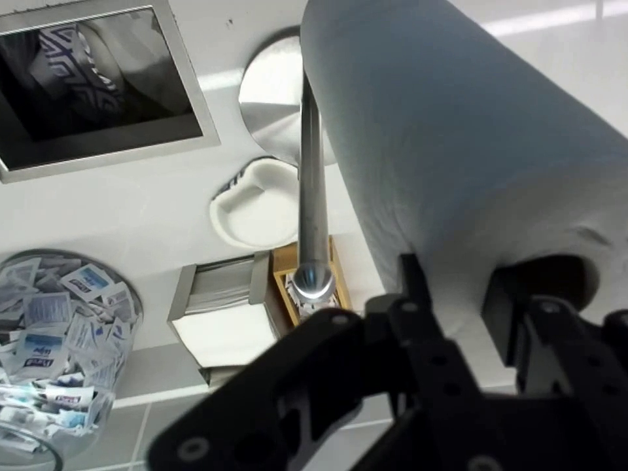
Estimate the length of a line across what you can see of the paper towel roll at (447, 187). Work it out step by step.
Real size ~ 8.9 cm
Opposite edges: (375, 260), (551, 82)
Size in the image = sqrt((551 - 375)**2 + (260 - 82)**2) = 250 px
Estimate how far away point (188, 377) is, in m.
0.780
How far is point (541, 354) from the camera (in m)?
0.110
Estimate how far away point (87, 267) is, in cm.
69.4
